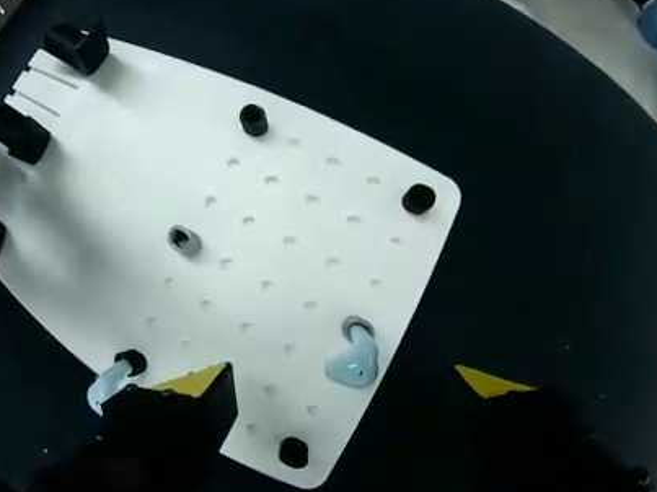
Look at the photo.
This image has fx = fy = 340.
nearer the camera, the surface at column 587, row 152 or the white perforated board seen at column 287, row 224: white perforated board seen at column 287, row 224
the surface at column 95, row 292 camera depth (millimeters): 135
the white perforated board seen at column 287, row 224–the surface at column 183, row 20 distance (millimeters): 152
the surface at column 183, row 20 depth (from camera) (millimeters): 167
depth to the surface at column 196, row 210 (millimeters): 143
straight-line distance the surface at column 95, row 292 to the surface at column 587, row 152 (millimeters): 291
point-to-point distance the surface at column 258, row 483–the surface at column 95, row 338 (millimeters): 104
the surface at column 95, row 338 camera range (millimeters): 132
